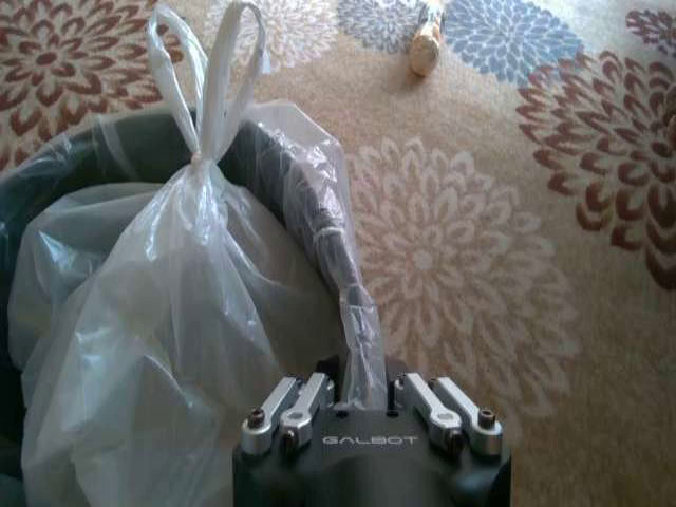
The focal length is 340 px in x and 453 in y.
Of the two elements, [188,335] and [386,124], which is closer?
[188,335]

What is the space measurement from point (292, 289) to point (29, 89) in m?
0.787

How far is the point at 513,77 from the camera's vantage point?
77.1 cm

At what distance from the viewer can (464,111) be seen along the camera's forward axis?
2.296ft

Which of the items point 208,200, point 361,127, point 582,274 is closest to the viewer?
point 208,200

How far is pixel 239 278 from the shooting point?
7.17 inches

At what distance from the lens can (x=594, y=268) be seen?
519mm

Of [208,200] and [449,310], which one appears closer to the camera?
[208,200]

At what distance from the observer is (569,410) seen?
0.414m

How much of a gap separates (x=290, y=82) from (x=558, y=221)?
540 mm

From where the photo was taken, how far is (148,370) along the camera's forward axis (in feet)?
0.518

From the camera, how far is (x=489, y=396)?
0.417 m

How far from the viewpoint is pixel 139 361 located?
155mm

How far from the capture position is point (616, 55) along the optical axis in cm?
84.1

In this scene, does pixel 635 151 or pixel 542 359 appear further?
pixel 635 151

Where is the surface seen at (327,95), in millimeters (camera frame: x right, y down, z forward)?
(-31, -256, 705)

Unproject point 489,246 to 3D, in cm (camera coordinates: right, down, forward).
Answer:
(22.7, -1.8, 53.1)

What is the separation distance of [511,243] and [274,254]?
45.4 cm

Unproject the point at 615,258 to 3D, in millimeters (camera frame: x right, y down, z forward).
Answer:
(423, -5, 532)

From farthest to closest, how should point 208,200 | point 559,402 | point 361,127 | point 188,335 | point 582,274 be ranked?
point 361,127
point 582,274
point 559,402
point 208,200
point 188,335

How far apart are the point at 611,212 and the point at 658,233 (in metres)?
0.071

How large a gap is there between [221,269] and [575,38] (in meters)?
1.049

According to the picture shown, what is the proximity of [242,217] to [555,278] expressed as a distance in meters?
0.484
